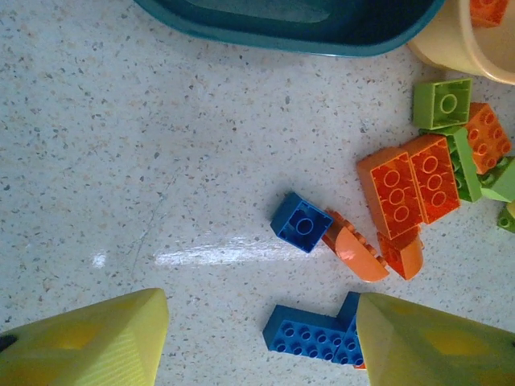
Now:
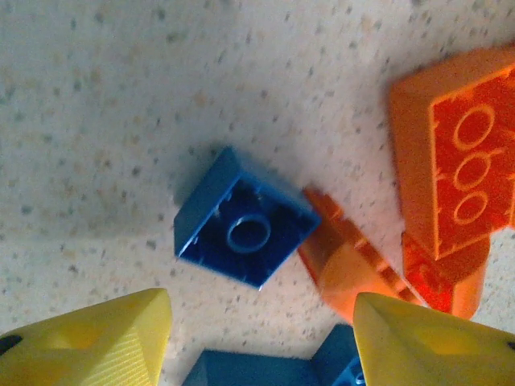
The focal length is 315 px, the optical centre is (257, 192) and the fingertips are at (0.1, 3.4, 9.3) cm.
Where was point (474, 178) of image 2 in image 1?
[399, 199]
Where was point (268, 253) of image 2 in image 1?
[312, 235]
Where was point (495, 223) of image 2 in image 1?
[416, 220]
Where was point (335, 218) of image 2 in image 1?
[339, 219]
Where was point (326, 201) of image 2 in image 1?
[335, 213]
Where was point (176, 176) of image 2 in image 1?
[270, 206]
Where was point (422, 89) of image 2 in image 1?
[368, 165]
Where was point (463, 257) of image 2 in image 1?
[403, 237]
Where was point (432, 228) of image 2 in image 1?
[384, 223]
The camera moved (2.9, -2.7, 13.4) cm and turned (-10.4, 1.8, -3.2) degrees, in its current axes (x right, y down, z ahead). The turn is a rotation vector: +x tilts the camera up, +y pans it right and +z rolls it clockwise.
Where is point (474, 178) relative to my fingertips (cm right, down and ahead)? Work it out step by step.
Match in image 1: (399, 199)
Lens distortion: small
With the camera's turn undone = (399, 199) rotated by (10.4, -1.8, 3.2) degrees = (390, 149)
Parallax in x = 390 - 474 = -84 px
Pixels from centre = 390 - 257 = 133 px
Depth = (focal length * move right - pixels from centre * move ahead) / parallax = (315 * 2.9 - 133 * 13.4) / (-84) = (913.5 - 1782.2) / (-84) = -868.7 / (-84) = 10.3 cm
Right of the camera = (x - centre x) * depth / focal length = (474 - 257) * 10.3 / 315 = 7.1 cm
Down from the camera = (y - centre y) * depth / focal length = (178 - 192) * 10.3 / 315 = -0.5 cm
Offset = (right, down, depth) - fingertips = (7.1, -0.5, 10.3) - (0.1, 3.4, 9.3) = (7.0, -3.9, 1.0) cm
Would closing now pinch that exact spot? no
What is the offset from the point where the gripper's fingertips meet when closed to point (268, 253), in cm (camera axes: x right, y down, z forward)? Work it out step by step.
Match in image 1: (312, 235)
Lens distortion: small
With the camera's turn undone = (312, 235) rotated by (10.4, -1.8, 3.2) degrees = (301, 180)
Parallax in y = 180 - 253 = -73 px
Pixels from centre = 180 - 192 = -12 px
Depth = (focal length * move down - pixels from centre * move ahead) / parallax = (315 * (-2.7) - (-12) * 13.4) / (-73) = (-850.5 - (-160.8)) / (-73) = -689.7 / (-73) = 9.4 cm
Right of the camera = (x - centre x) * depth / focal length = (268 - 257) * 9.4 / 315 = 0.3 cm
Down from the camera = (y - centre y) * depth / focal length = (253 - 192) * 9.4 / 315 = 1.8 cm
Offset = (right, down, depth) - fingertips = (0.3, 1.8, 9.4) - (0.1, 3.4, 9.3) = (0.2, -1.6, 0.1) cm
Would closing now pinch that exact spot? maybe
